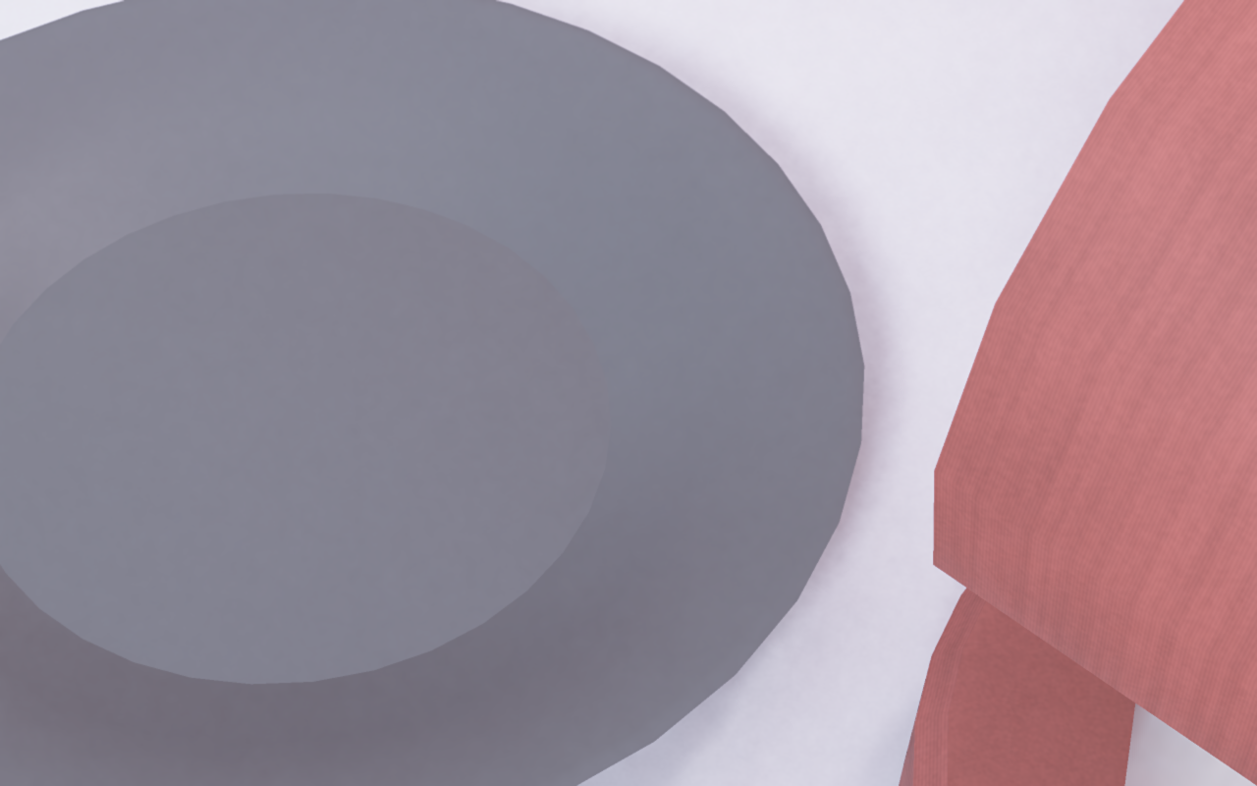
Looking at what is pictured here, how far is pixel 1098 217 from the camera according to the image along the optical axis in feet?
0.686

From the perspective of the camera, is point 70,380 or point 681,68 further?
point 681,68

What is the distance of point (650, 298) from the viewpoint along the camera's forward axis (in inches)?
14.78

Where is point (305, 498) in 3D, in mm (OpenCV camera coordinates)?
(-52, 17, 350)

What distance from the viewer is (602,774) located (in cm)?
32.3

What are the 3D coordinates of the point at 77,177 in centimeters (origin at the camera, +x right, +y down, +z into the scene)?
(-9.9, -3.9, 38.9)

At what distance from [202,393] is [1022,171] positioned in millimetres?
161

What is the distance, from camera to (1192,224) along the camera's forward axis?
205 millimetres

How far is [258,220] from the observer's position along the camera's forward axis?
391 mm

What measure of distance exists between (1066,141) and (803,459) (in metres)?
0.115

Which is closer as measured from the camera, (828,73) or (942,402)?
(942,402)

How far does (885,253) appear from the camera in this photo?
397mm

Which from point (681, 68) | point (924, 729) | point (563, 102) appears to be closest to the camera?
point (924, 729)

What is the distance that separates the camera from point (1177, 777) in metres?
0.266

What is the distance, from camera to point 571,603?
0.334 metres

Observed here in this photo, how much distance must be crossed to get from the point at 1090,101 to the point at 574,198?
0.362 ft

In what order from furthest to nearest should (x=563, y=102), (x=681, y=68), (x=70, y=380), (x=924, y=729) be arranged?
(x=681, y=68) > (x=563, y=102) > (x=70, y=380) > (x=924, y=729)

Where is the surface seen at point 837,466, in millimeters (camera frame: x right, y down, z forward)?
(33, 11, 336)

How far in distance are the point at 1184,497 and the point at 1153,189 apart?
0.030 m

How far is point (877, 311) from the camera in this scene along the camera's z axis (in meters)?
0.388

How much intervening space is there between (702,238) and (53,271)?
0.375 ft

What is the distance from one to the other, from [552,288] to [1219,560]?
19.0 centimetres

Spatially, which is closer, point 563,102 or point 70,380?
point 70,380
